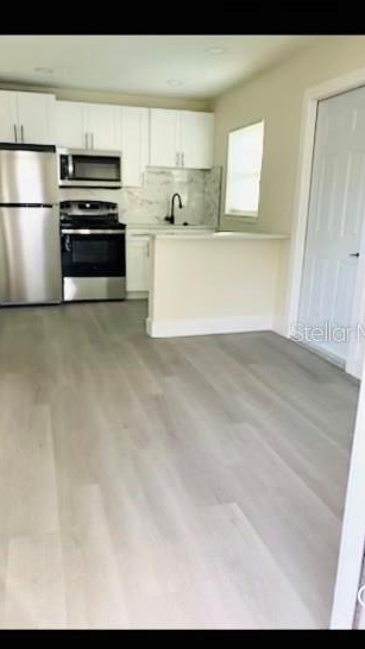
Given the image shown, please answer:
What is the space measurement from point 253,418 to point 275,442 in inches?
11.4

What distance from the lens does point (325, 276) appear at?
4.03 metres

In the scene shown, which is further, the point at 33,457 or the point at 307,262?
the point at 307,262

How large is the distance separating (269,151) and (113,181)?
2049 mm

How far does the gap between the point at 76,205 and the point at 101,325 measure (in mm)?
1858

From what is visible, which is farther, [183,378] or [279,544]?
[183,378]

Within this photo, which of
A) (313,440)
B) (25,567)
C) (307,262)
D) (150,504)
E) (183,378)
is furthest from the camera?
(307,262)

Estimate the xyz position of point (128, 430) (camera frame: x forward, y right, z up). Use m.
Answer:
(2.63, -0.29, -0.58)

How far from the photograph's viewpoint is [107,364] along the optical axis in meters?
3.65

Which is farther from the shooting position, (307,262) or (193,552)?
(307,262)

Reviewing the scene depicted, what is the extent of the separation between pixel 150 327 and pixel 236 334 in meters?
0.83

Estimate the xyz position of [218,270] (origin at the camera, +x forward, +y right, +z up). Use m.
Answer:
(4.50, 0.33, 0.50)

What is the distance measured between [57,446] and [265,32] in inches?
128

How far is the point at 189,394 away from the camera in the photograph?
124 inches

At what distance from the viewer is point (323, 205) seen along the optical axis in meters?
3.98

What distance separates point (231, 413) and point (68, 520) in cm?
127

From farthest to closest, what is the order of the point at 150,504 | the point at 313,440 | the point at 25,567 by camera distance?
the point at 313,440 → the point at 150,504 → the point at 25,567

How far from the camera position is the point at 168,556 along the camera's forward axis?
5.59 ft

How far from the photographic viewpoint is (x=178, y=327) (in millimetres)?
4461

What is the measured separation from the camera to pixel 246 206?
560 cm

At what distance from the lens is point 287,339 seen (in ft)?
14.9

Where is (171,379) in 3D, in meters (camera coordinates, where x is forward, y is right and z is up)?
(3.38, -0.07, -0.39)

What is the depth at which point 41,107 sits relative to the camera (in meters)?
5.34
